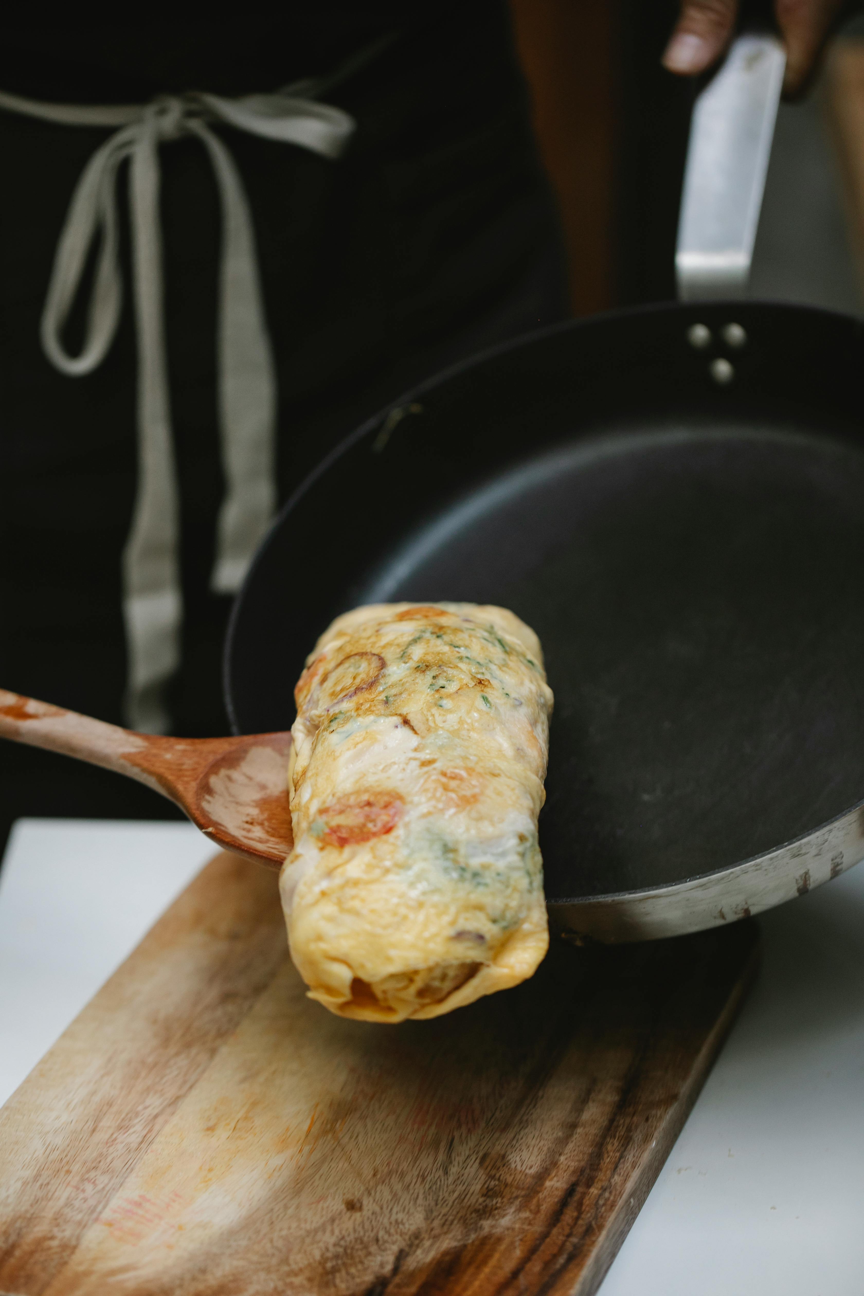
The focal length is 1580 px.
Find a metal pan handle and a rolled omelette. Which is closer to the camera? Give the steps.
Metal pan handle: pixel (727, 170), depth ≈ 69.4 cm
Rolled omelette: pixel (416, 809), depth ≈ 50.4 cm
Compare the depths: 50.4 < 69.4
Answer: rolled omelette
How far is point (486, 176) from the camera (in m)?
0.810
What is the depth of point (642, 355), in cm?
73.4
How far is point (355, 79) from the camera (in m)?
0.780
